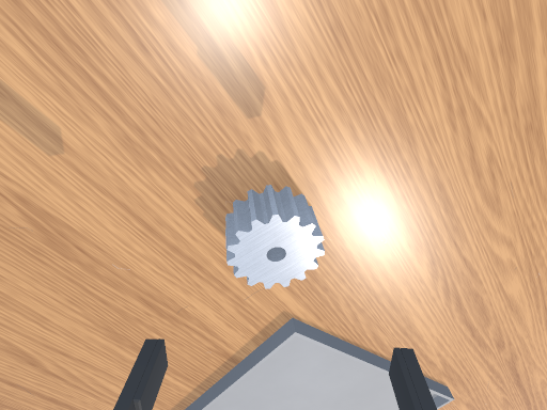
Input: How much more distant than the spot at pixel (x=154, y=69) is the spot at pixel (x=462, y=247)? Give it in centimeters. Reply in plain English.
Output: It's 7.9 centimeters farther away.
Input: How much more distant than the gear at (x=270, y=235) is the spot at pixel (x=496, y=278)? Give it in centimeters. Reply in plain English.
Output: It's 7.7 centimeters farther away.
Input: How much more distant than the spot at pixel (x=412, y=50) is the spot at pixel (x=75, y=282)? Give it in centimeters. Reply in plain English.
Output: It's 4.6 centimeters farther away.
Input: How much more distant than the spot at pixel (x=202, y=15) is the spot at pixel (x=318, y=318)? Give it in centimeters. Reply in plain English.
Output: It's 10.8 centimeters farther away.
